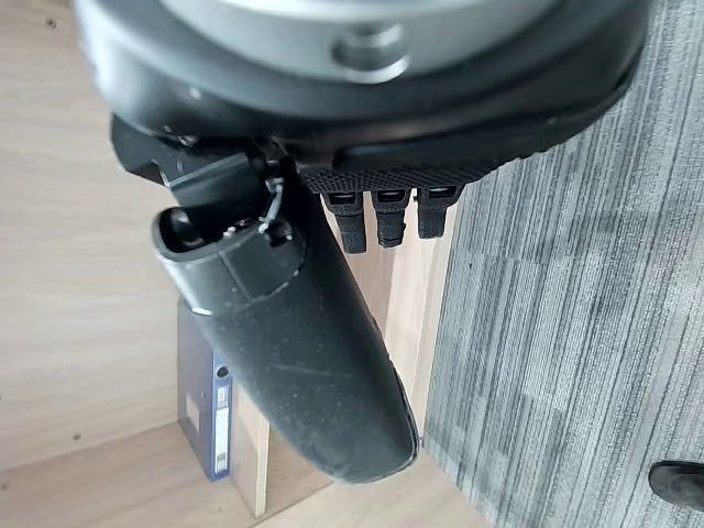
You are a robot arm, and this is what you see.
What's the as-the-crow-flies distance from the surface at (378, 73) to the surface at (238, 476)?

Roughly 67.2 cm.

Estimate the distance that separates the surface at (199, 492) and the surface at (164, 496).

I'd say 5.5 cm.

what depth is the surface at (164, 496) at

Close to 55.0 cm.

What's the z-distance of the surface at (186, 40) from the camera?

Around 4.0 cm.

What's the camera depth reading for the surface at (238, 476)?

Estimated at 56.7 cm.

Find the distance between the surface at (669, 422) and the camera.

About 49.2 cm.

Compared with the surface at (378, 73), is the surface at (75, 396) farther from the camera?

Yes.

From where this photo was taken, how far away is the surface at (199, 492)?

Looks like 56.4 cm.

